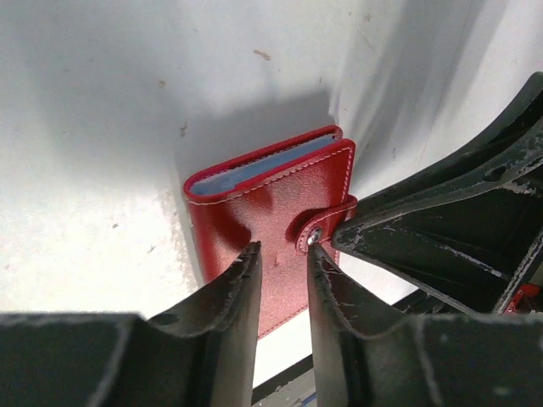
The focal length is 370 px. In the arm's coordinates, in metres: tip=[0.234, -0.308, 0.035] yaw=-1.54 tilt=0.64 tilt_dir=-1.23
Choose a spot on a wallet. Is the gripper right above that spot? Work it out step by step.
Wallet: at (268, 198)
Going straight down, the gripper lands at: (264, 230)
Gap right in the picture ≈ 0.003 m
Gap up in the picture ≈ 0.017 m
Picture right, in the arm's axes = (cos(yaw), sin(yaw)) = (cos(-1.54), sin(-1.54)) = (0.031, -1.000)
Picture up, in the arm's axes = (-sin(yaw), cos(yaw)) = (1.000, 0.031)
Move = gap right × picture right + gap up × picture up = 0.003 × (0.031, -1.000) + 0.017 × (1.000, 0.031) = (0.017, -0.002) m
Goal = tip + move = (0.234, -0.308) + (0.017, -0.002) = (0.251, -0.310) m
Length of the move = √(0.017² + (-0.002)²) = 0.017 m
Lined up (within 0.02 m)? 0.017 < 0.02, so yes
